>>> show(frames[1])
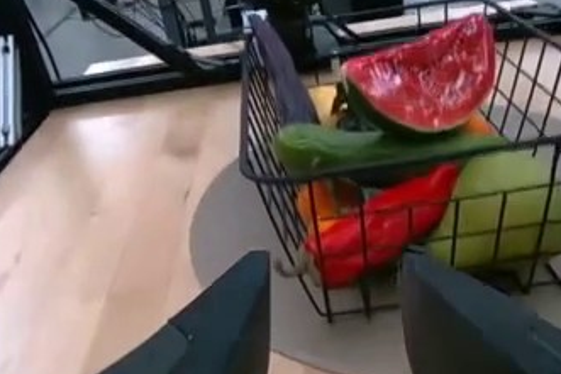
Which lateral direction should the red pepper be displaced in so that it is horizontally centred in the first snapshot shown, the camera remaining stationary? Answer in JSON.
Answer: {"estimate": "left"}
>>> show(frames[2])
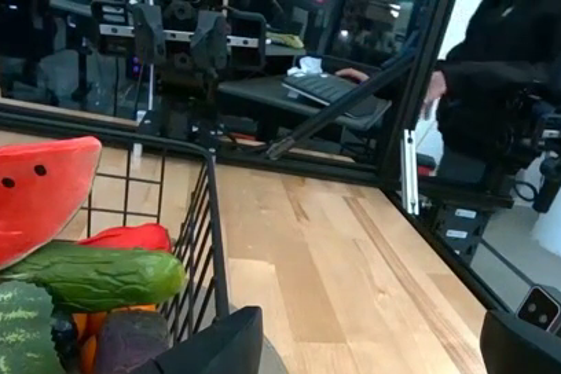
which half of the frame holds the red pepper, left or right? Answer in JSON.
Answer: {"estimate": "left"}
